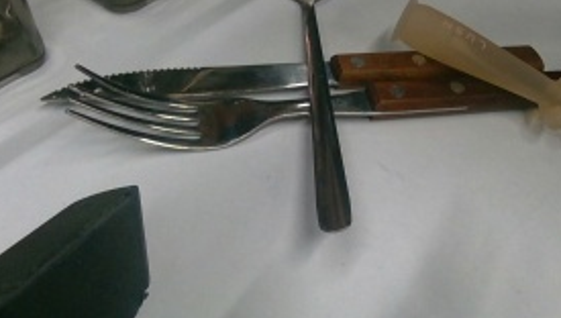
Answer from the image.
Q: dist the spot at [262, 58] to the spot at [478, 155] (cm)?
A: 9.8 centimetres.
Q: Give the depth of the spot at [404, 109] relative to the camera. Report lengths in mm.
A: 172 millimetres.
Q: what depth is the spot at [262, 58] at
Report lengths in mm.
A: 193 millimetres.
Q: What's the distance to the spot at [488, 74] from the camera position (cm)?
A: 17.2 centimetres.
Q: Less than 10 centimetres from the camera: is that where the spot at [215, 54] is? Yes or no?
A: No.
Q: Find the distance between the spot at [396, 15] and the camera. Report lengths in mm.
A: 221 millimetres.
